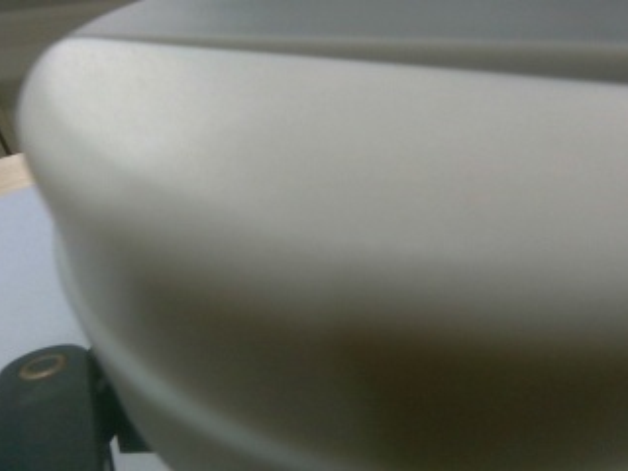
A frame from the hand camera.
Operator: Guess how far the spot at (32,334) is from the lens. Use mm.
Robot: Somewhere near 188 millimetres.
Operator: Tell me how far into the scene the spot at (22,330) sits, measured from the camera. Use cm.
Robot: Around 19.0 centimetres.
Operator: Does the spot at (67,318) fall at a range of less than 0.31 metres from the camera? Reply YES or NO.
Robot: YES
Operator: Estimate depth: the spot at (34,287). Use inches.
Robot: It's about 8.3 inches away.
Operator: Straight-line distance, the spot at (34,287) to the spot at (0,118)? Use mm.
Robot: About 1264 millimetres.
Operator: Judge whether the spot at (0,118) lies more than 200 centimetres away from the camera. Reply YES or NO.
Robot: NO
